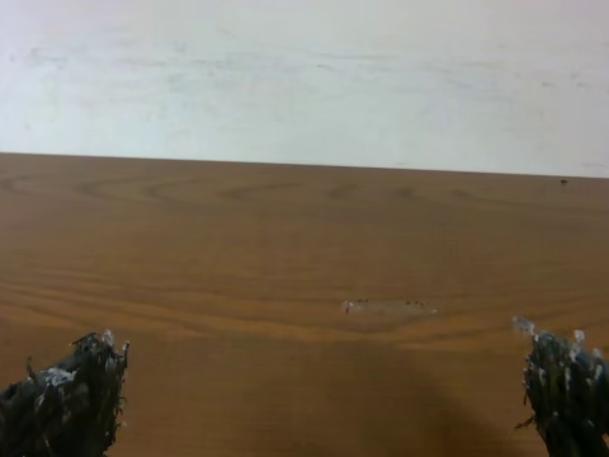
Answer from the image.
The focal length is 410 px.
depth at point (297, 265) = 16.0 inches.
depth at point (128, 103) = 23.2 inches.
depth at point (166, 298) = 14.3 inches.
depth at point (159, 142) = 24.2 inches.
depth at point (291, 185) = 21.9 inches.
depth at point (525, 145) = 22.6 inches.
